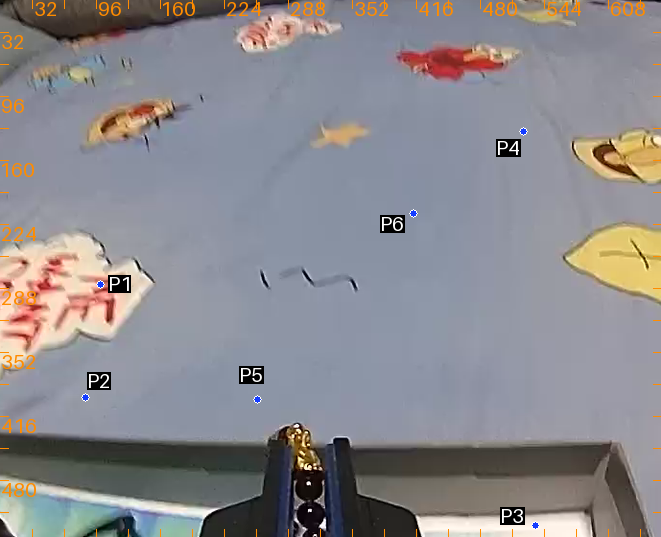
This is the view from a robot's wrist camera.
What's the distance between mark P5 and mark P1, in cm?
14.9 cm
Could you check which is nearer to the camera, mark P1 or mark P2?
Mark P2
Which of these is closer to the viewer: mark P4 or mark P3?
Mark P3
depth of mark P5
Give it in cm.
24.3 cm
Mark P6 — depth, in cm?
34.5 cm
